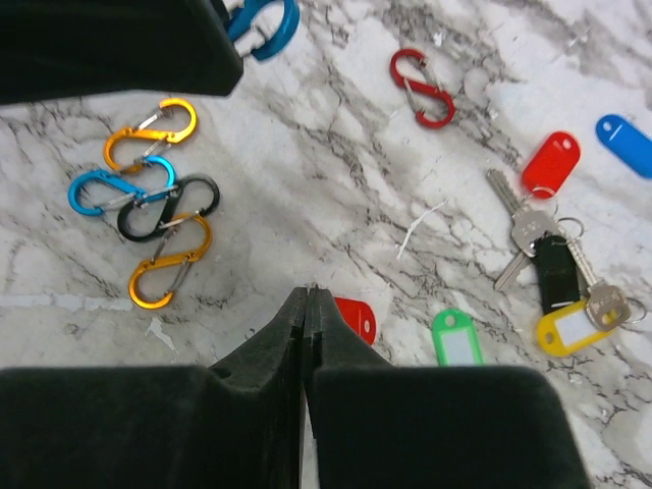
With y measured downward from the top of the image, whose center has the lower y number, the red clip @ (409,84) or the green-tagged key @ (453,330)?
The red clip
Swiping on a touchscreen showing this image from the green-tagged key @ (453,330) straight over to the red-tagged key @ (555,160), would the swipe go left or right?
Right
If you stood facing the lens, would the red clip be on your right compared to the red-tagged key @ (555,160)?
Yes
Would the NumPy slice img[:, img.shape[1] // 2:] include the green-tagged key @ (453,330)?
Yes
